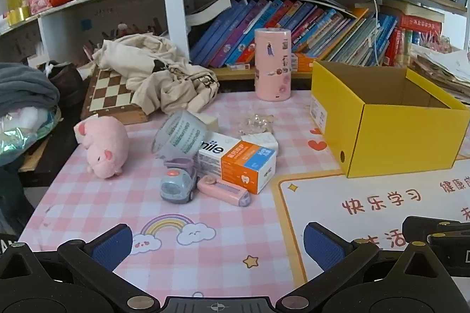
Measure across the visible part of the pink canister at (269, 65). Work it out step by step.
Actual span ~ 8.2 cm
Edges: (254, 65), (291, 65)
Apparent span = 291 - 254 = 37 px
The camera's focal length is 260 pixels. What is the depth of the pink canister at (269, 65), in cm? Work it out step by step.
Depth = focal length * actual span / apparent span = 260 * 8.2 / 37 = 57.6 cm
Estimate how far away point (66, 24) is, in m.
0.694
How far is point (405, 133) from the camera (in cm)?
30.6
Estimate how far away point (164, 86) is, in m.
0.536
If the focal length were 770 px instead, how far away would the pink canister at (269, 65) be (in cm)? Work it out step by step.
Depth = focal length * actual span / apparent span = 770 * 8.2 / 37 = 170.6 cm
